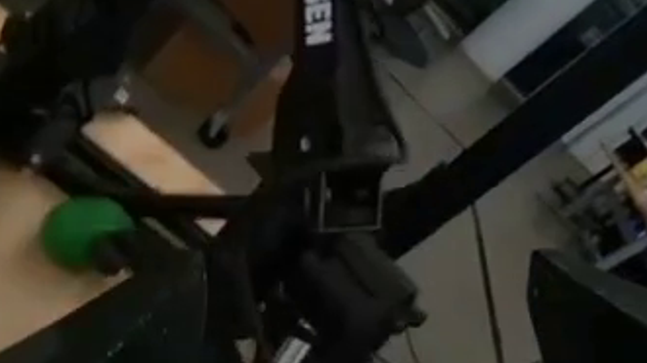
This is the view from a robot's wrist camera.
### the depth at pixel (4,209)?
0.58m

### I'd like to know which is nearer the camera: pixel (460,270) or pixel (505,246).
Pixel (460,270)

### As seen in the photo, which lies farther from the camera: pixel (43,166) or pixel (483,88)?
Pixel (483,88)

